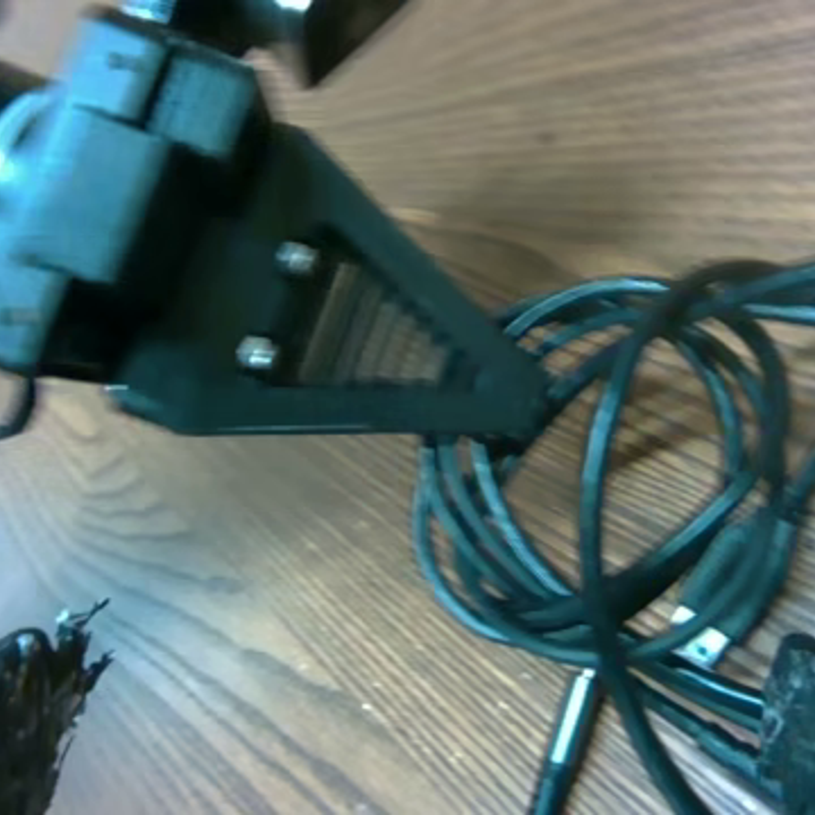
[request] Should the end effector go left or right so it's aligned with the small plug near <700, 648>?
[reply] Right.
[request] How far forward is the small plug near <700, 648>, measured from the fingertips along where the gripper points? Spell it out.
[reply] Six centimetres.
